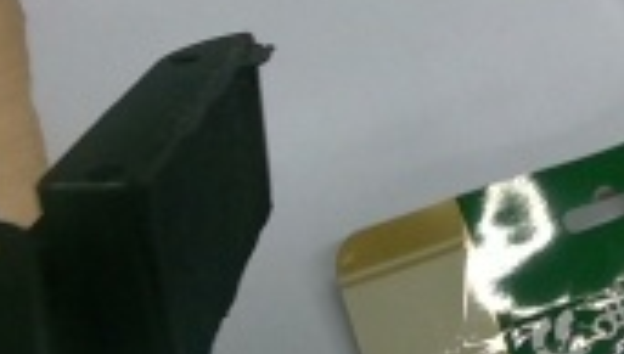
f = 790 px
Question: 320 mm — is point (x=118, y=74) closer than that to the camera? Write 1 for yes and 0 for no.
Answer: 1

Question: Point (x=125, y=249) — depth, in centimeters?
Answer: 7.9 cm or so.

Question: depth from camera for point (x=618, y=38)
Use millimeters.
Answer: About 206 mm from the camera.

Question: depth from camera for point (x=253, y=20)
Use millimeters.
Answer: Close to 218 mm.

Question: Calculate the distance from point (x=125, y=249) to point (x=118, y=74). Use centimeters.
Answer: 14.1 cm or so.

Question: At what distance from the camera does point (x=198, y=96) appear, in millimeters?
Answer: 93 mm.

